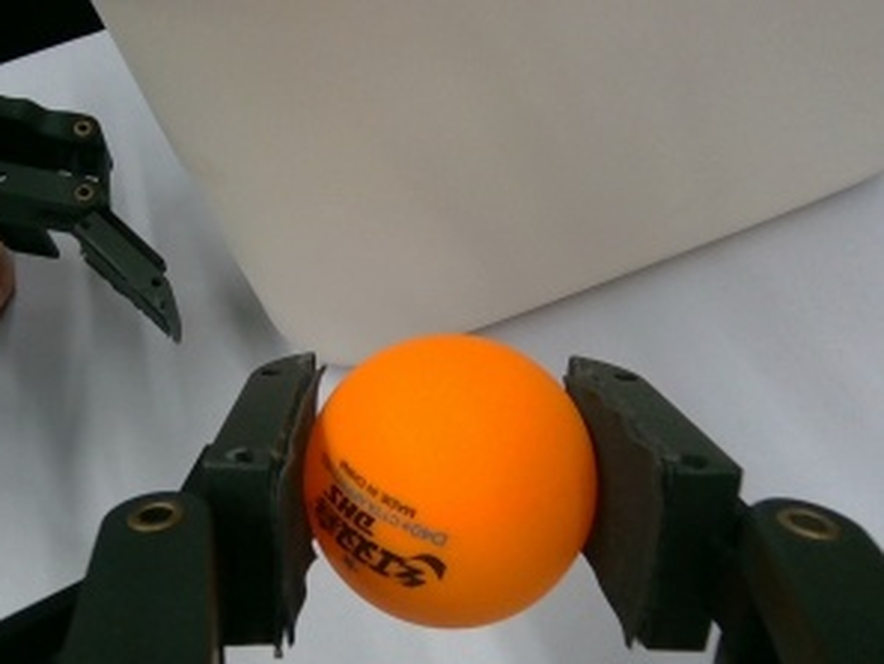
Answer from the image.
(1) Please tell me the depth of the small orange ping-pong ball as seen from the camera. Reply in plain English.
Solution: The camera sees the small orange ping-pong ball at a depth of 6.6 centimetres.
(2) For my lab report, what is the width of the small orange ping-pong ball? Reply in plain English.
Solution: To grasp the small orange ping-pong ball, the gripper must open about 3.3 centimetres.
